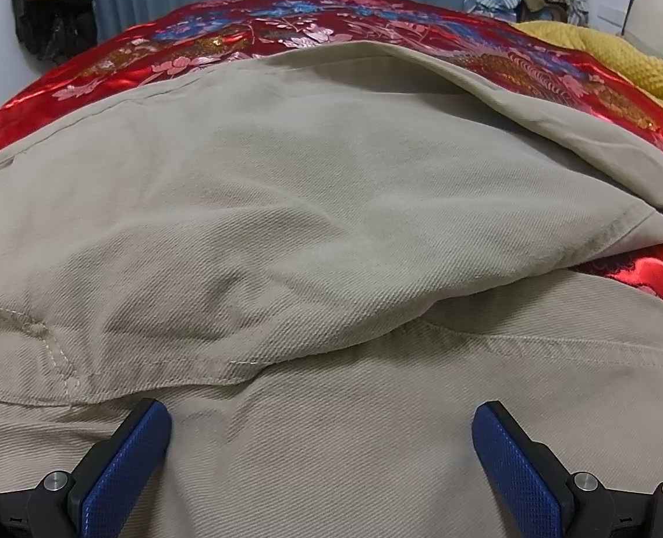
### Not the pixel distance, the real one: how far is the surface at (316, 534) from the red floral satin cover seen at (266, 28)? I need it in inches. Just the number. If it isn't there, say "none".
18.1

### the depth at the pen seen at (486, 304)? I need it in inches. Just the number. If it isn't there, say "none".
none

